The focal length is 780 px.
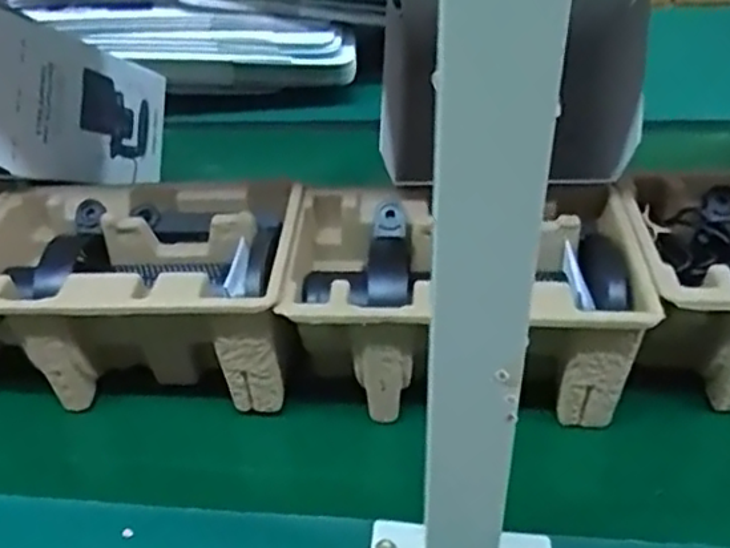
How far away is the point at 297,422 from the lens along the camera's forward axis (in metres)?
0.536

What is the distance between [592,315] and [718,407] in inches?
5.77

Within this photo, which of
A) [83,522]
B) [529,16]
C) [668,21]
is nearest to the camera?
[529,16]

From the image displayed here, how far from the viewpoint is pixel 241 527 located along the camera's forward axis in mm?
457

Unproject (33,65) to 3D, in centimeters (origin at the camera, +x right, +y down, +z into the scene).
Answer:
(-23.9, -15.0, 54.9)

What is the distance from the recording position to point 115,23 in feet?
2.896

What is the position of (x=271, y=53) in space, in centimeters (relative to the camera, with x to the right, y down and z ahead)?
(-10.6, -25.1, 88.1)

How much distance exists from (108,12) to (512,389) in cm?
76.9

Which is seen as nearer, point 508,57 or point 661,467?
point 508,57

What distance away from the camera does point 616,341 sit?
462mm

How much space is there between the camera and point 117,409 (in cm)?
54.6

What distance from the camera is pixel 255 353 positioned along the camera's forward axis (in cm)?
49.1

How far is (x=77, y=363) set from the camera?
0.519 meters

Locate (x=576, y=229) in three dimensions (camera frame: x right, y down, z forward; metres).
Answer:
(0.140, -0.030, 0.525)

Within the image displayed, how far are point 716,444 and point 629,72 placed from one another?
255 millimetres

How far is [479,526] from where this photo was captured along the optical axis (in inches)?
15.33

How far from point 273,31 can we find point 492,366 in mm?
674

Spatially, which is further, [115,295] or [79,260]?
[79,260]

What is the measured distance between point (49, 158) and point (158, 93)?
0.629 feet

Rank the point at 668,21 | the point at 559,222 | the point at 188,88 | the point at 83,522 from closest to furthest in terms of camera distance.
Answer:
1. the point at 83,522
2. the point at 559,222
3. the point at 188,88
4. the point at 668,21

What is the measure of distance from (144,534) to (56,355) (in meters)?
0.135

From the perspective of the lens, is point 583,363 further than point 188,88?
No

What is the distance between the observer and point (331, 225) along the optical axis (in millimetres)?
569
